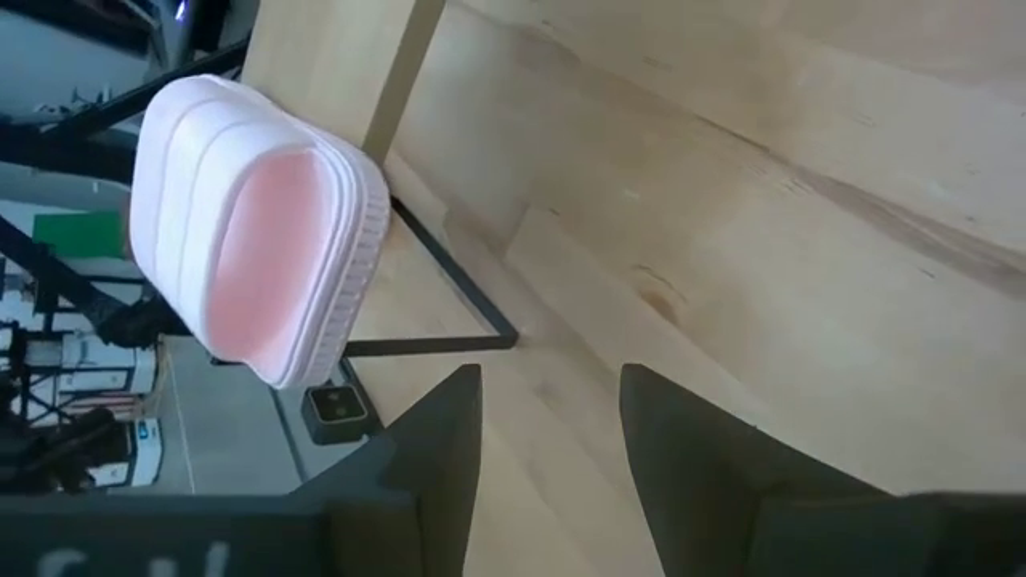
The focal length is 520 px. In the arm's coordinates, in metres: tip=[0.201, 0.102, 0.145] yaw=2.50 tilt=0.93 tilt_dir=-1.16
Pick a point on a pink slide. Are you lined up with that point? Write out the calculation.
Pink slide: pixel (258, 226)
Where the gripper would land if lowered vertically: (824, 350)
Error right in the picture ≈ -0.112 m
Error up in the picture ≈ 0.043 m
Picture right, in the arm's axes = (cos(yaw), sin(yaw)) = (cos(2.50), sin(2.50)) = (-0.801, 0.598)
Picture up, in the arm's axes = (-sin(yaw), cos(yaw)) = (-0.598, -0.801)
Move = error right * picture right + error up * picture up = -0.112 * (-0.801, 0.598) + 0.043 * (-0.598, -0.801) = (0.064, -0.101) m
Target = tip + move = (0.201, 0.102) + (0.064, -0.101) = (0.265, 0.001) m
Distance to move = sqrt(0.064^2 + (-0.101)^2) = 0.120 m
Lined up (within 0.02 m)? 0.120 >= 0.02, so no
